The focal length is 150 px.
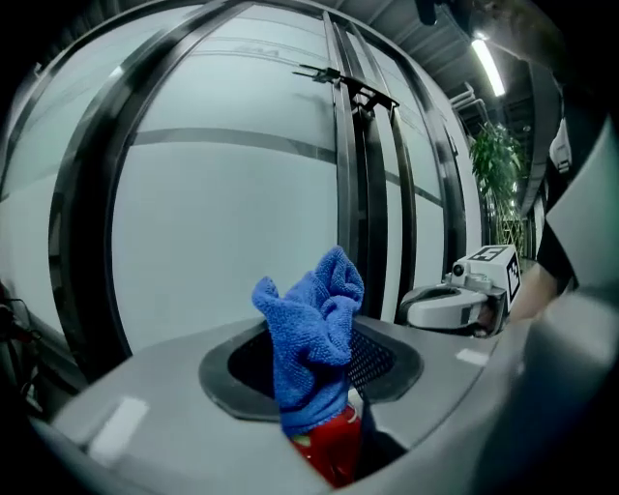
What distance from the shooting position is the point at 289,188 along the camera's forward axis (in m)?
0.35

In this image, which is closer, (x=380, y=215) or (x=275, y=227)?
(x=275, y=227)

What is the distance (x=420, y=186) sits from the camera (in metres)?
0.60

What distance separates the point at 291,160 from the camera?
356mm

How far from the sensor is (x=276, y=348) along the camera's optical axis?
0.09 meters

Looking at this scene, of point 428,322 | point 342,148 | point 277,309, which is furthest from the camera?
point 342,148

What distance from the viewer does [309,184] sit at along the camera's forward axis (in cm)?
37.4

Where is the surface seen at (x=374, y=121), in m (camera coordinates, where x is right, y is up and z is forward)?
(0.262, 0.500, 0.449)

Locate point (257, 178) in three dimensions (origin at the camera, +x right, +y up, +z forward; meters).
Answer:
(-0.125, 0.165, 0.326)

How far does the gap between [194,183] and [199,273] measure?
20.8cm

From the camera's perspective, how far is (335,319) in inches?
3.74

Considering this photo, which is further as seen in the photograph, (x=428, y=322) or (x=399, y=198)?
(x=399, y=198)

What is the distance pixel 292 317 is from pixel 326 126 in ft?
1.76

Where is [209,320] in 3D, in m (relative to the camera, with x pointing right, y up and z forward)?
(-0.238, -0.178, 0.285)

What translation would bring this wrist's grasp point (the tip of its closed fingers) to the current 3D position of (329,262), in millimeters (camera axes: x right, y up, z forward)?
(7, 41, 1)

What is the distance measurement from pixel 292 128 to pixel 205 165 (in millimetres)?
261

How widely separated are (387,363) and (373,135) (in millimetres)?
647

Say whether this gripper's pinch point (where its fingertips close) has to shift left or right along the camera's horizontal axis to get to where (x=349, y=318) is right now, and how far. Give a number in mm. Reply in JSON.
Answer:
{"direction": "right", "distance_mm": 21}

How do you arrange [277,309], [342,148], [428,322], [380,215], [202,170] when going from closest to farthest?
[277,309]
[428,322]
[202,170]
[342,148]
[380,215]

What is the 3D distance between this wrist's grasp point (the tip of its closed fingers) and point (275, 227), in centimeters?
26.8

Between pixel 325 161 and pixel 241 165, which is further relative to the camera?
pixel 325 161

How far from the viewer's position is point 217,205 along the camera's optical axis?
0.29m

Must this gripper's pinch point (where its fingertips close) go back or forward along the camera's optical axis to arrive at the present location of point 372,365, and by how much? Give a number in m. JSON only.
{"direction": "back", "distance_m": 0.037}

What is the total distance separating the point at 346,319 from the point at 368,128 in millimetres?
636

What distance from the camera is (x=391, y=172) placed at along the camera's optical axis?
507 millimetres

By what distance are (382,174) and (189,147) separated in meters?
0.59

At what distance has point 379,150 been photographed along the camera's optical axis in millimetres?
457
